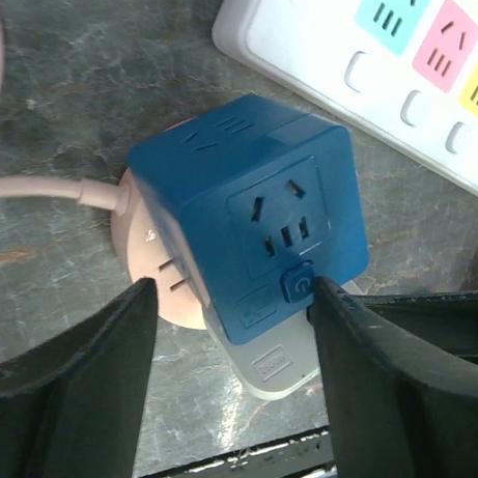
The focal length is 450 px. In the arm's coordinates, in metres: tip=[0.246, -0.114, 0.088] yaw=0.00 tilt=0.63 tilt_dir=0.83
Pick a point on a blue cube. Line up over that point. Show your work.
Blue cube: pixel (259, 219)
Going straight down, the gripper lands at: (233, 286)
Error right in the image ~ 0.005 m
Error up in the image ~ 0.027 m
Image right, in the arm's axes = (cos(yaw), sin(yaw)) = (cos(0.00), sin(0.00)) = (1.000, 0.000)
Image up, in the arm's axes = (-sin(yaw), cos(yaw)) = (0.000, 1.000)
Move = error right * image right + error up * image up = 0.005 * (1.000, 0.000) + 0.027 * (0.000, 1.000) = (0.005, 0.027) m
New position = tip + move = (0.246, -0.114) + (0.005, 0.027) = (0.251, -0.087) m
Length of the move = sqrt(0.005**2 + 0.027**2) = 0.027 m
Already lined up (within 0.02 m)? 0.027 >= 0.02, so no
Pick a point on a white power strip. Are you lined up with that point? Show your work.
White power strip: pixel (436, 74)
Going straight down, the gripper lands at: (233, 286)
Error right in the image ~ 0.133 m
Error up in the image ~ 0.057 m
Image right, in the arm's axes = (cos(yaw), sin(yaw)) = (cos(0.00), sin(0.00)) = (1.000, 0.000)
Image up, in the arm's axes = (-sin(yaw), cos(yaw)) = (0.000, 1.000)
Move = error right * image right + error up * image up = 0.133 * (1.000, 0.000) + 0.057 * (0.000, 1.000) = (0.133, 0.057) m
New position = tip + move = (0.246, -0.114) + (0.133, 0.057) = (0.379, -0.057) m
Length of the move = sqrt(0.133**2 + 0.057**2) = 0.145 m
Lined up (within 0.02 m)? 0.145 >= 0.02, so no
